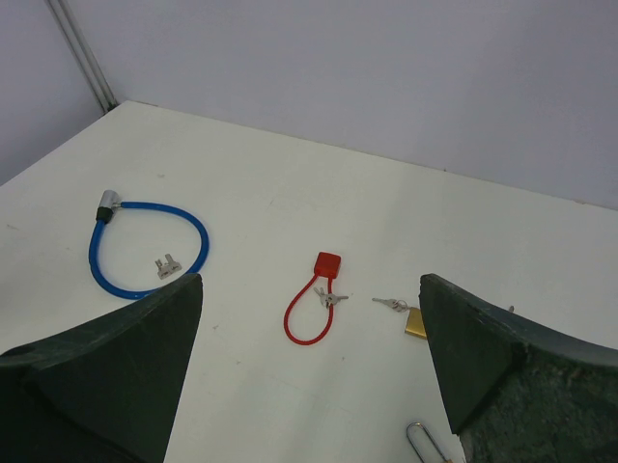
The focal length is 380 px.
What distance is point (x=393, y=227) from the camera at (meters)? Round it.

Point (x=393, y=227) sits about 0.60 meters away.

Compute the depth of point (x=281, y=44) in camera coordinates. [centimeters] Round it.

Roughly 64 centimeters.

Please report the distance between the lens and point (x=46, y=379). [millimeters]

Its depth is about 63 millimeters.

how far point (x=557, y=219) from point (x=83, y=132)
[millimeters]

About 959 millimeters, straight-line.

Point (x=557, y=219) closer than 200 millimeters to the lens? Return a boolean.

False

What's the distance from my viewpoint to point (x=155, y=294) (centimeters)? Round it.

12 centimeters from the camera.

